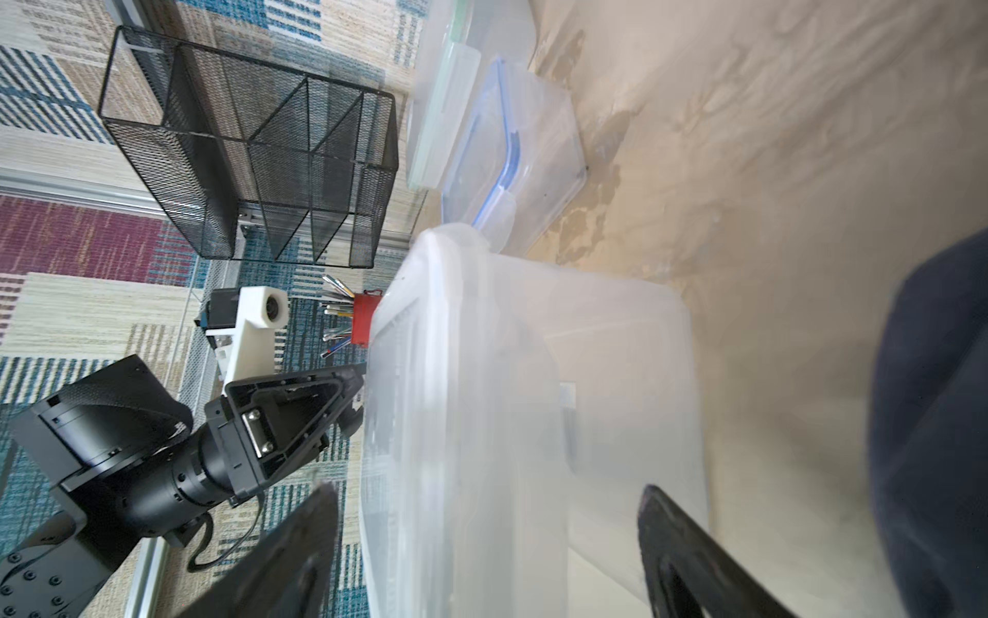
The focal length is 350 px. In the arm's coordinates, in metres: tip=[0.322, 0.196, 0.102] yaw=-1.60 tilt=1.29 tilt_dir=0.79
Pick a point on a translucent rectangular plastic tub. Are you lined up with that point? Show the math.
Translucent rectangular plastic tub: at (516, 176)
Spot straight below the gripper: (722, 479)
Error right in the image ≈ -0.055 m
Error up in the image ≈ 0.137 m
Image right, in the arm's axes = (cos(yaw), sin(yaw)) = (cos(-1.60), sin(-1.60)) = (-0.029, -1.000)
Image up, in the arm's axes = (-sin(yaw), cos(yaw)) = (1.000, -0.029)
Move = error right × image right + error up × image up = -0.055 × (-0.029, -1.000) + 0.137 × (1.000, -0.029) = (0.139, 0.051) m
Goal = tip + move = (0.322, 0.196) + (0.139, 0.051) = (0.461, 0.247) m
Length of the move = √(0.139² + 0.051²) = 0.148 m
Lined up (within 0.02 m)? 0.148 ≥ 0.02, so no
